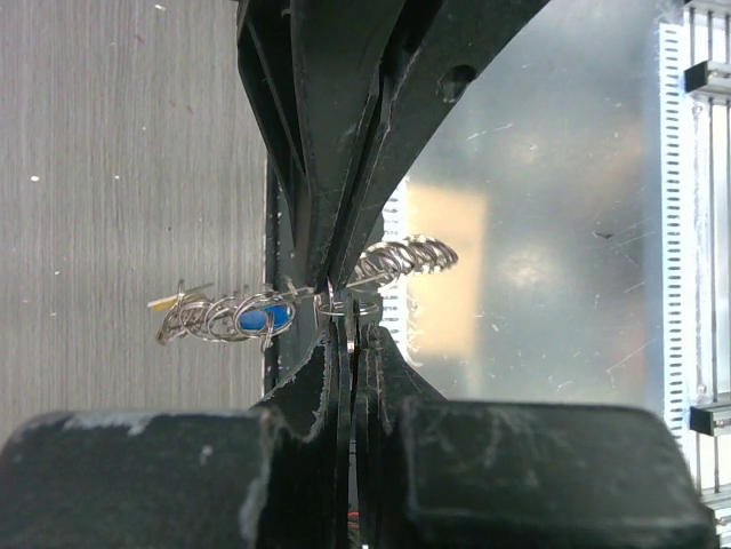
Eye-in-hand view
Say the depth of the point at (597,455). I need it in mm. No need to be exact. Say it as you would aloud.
Thirty-three millimetres.

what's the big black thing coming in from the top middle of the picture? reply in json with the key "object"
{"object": "gripper finger"}

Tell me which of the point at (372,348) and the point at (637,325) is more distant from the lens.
The point at (637,325).

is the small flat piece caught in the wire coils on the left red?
no, it's blue

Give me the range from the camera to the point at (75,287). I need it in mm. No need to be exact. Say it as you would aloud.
Three hundred seventy-five millimetres.

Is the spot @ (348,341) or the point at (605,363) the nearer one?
The spot @ (348,341).

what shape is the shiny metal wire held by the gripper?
it's twisted into lots of round loops, like a coil.

